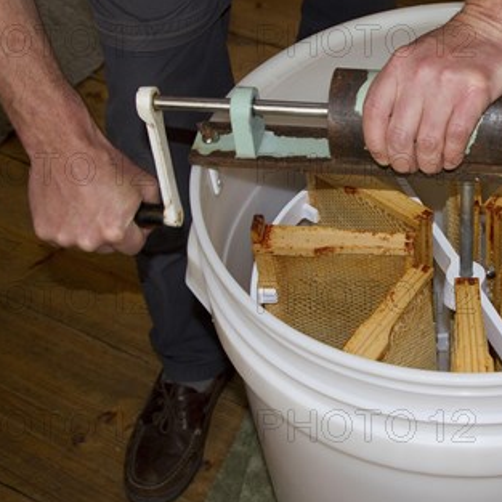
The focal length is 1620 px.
is the metal shaft at 260,108 thinner than 2.7 centimetres across
Answer yes or no.
yes

